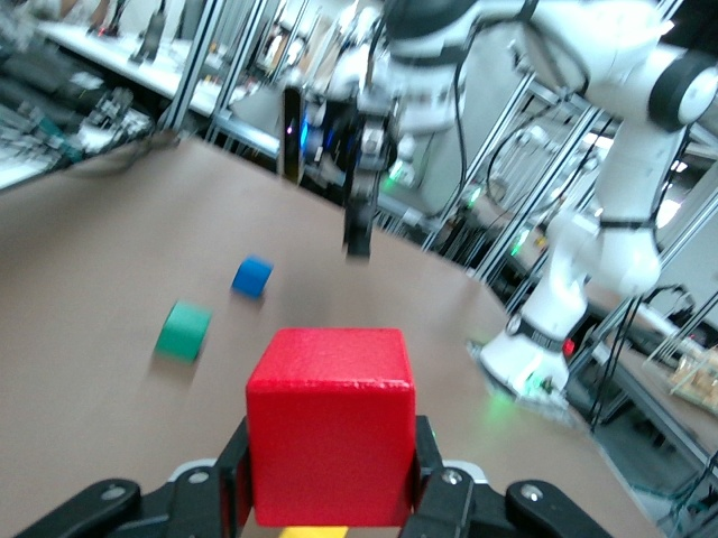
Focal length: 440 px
would the blue block at pixel column 255, row 269 be more than 10 cm across
(Y/N)
N.
For the blue block at pixel column 255, row 269 and the red block at pixel column 330, row 391, which is farther from the camera?
The blue block.
What's the distance between the red block at pixel column 330, row 391 and the blue block at pixel column 255, row 269?
66.7 cm.
